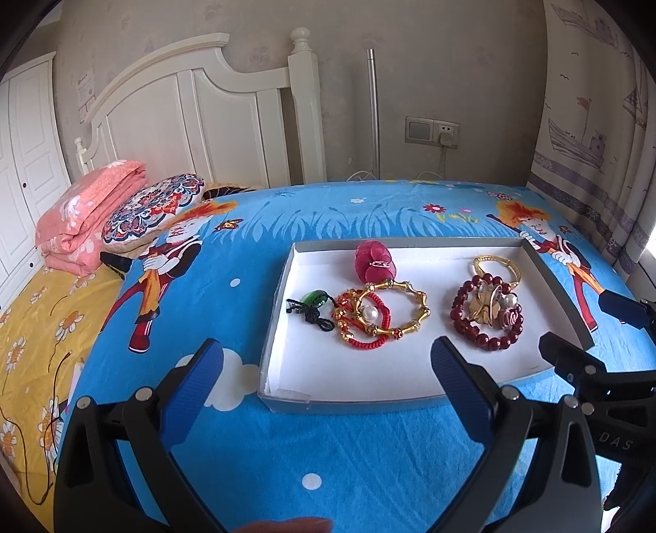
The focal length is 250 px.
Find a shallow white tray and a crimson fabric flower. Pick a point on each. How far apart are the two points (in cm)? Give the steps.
Shallow white tray: pixel (308, 369), depth ~ 19.0 cm
Crimson fabric flower: pixel (374, 265), depth ~ 24.2 cm
Offset in the image plane ~ 10.3 cm
Depth offset = 24.2 - 19.0 = 5.2 cm
Total distance = sqrt(offset in the image plane**2 + depth offset**2) = sqrt(10.3**2 + 5.2**2) = 11.5 cm
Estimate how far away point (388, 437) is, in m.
0.143
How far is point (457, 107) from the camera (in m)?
0.591
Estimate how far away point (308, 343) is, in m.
0.208
